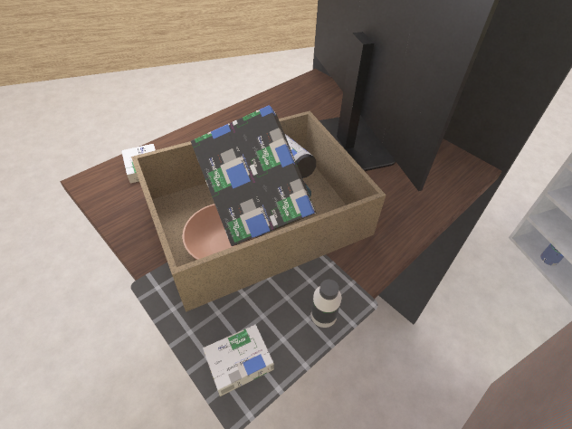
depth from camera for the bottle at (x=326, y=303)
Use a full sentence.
The z-distance from the camera to the bottle at (x=326, y=303) is 0.605 m.
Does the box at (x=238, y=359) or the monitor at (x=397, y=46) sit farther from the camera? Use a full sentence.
Between the monitor at (x=397, y=46) and the box at (x=238, y=359), the one that lies farther from the camera is the monitor.
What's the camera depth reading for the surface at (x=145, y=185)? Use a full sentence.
Looking through the camera, the surface at (x=145, y=185) is about 0.709 m away.
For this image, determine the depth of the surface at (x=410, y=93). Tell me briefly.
The surface at (x=410, y=93) is at a depth of 0.688 m.
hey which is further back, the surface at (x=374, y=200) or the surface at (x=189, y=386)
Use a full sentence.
Of the surface at (x=374, y=200) and the surface at (x=189, y=386), the one sitting further away is the surface at (x=189, y=386).
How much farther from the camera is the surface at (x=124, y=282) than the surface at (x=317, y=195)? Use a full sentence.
Relative to the camera, the surface at (x=124, y=282) is deeper than the surface at (x=317, y=195) by 0.831 m.
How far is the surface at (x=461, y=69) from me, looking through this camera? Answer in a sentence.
The distance between the camera and the surface at (x=461, y=69) comes out to 0.553 m.
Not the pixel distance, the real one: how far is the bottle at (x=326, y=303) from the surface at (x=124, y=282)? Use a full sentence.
The surface at (x=124, y=282) lies at a distance from the bottle at (x=326, y=303) of about 1.340 m.
